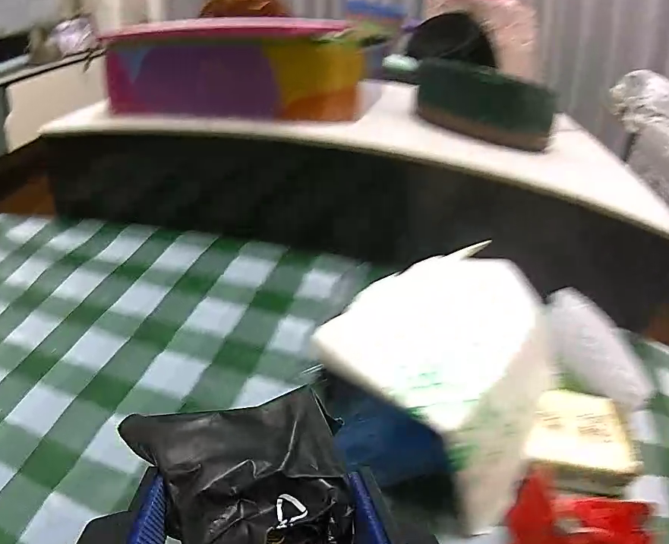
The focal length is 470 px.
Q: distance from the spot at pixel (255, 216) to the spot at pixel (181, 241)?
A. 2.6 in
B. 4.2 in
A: A
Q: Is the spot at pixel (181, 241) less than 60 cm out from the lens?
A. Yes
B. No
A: A
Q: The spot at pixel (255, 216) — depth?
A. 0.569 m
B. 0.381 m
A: B
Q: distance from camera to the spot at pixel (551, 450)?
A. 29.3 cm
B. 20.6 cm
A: B
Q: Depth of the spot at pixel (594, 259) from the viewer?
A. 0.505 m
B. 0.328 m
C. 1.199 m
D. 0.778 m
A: B
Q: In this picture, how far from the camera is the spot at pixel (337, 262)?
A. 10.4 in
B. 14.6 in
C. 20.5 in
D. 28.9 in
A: B
